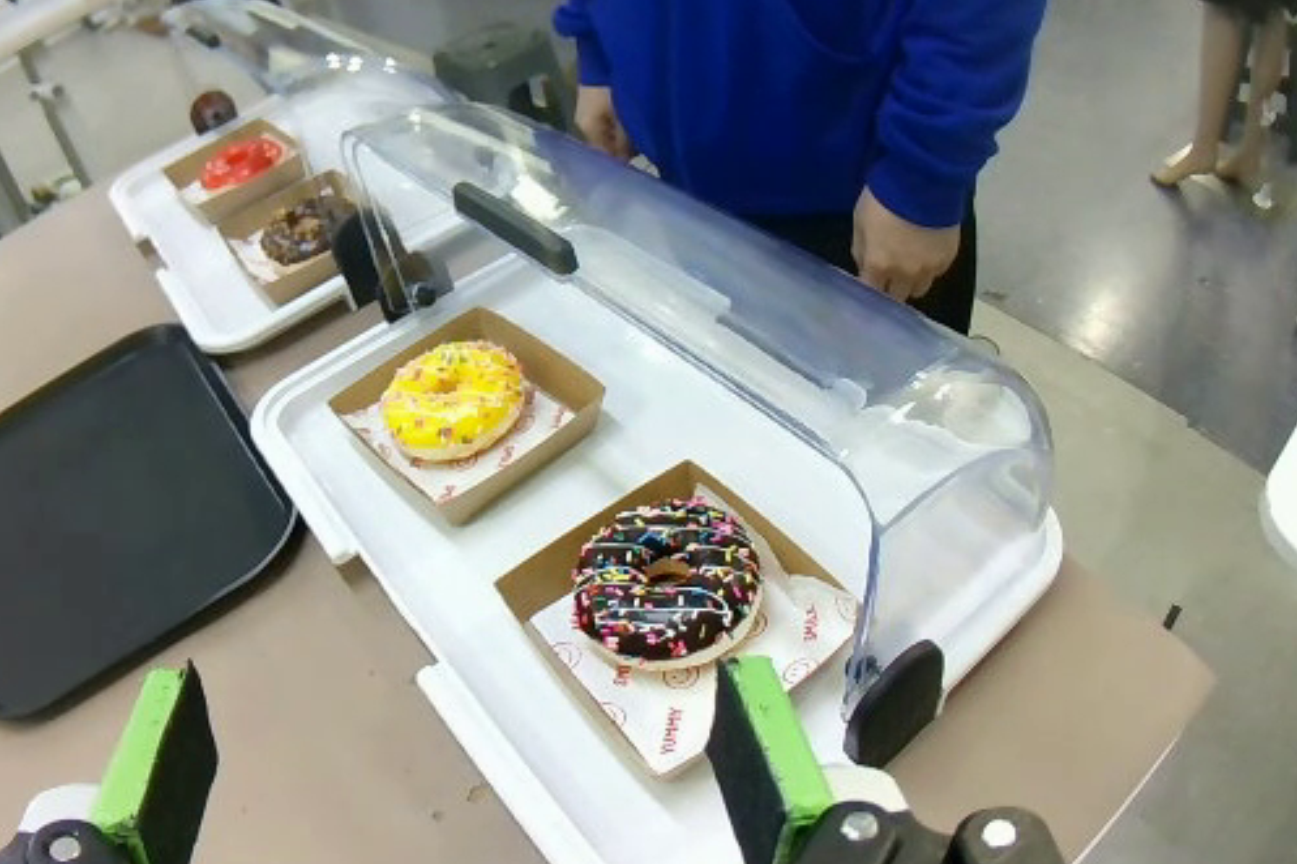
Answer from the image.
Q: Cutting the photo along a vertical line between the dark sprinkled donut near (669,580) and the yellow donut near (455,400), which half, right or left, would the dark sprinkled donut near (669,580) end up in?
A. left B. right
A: B
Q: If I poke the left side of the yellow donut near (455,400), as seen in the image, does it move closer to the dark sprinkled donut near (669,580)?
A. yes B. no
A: A
